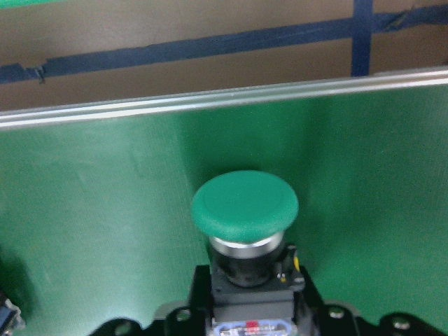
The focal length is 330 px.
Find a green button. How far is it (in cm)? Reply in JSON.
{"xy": [243, 206], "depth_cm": 12.3}
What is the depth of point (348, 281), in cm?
15.8
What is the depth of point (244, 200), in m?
0.124
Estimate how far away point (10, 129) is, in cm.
12.9
